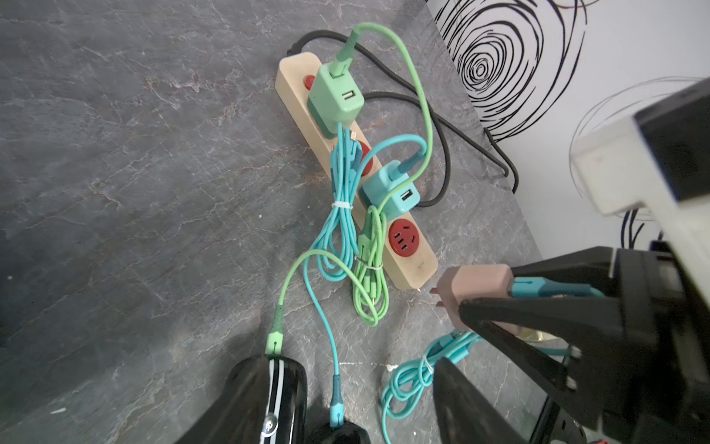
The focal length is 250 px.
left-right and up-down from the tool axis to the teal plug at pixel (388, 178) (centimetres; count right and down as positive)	[+2.9, -2.8]
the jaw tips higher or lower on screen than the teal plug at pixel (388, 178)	lower
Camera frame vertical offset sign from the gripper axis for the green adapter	up
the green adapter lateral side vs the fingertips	left
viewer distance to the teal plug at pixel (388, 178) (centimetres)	20.2
